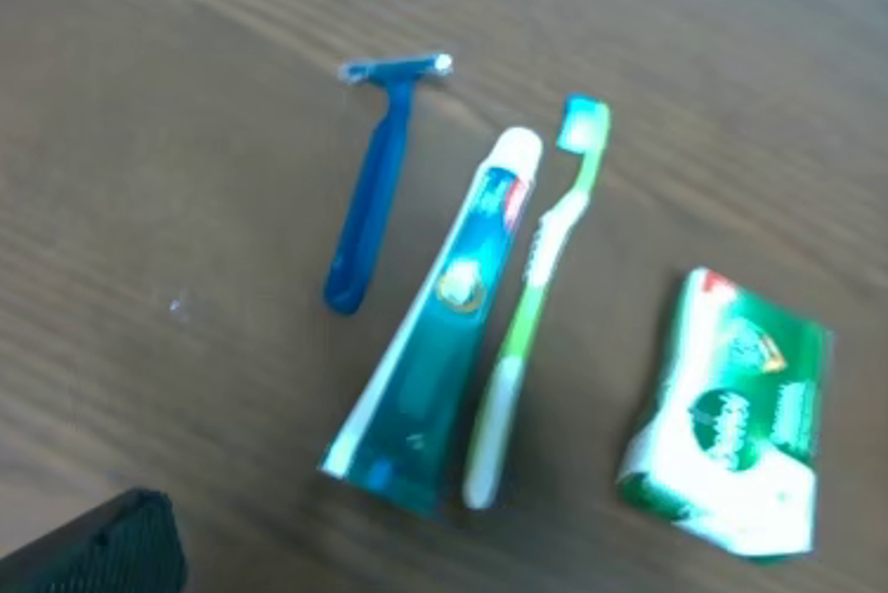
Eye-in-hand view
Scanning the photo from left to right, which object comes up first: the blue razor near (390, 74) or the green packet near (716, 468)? the blue razor
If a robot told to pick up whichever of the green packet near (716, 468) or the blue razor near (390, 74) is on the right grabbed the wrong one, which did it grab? the blue razor
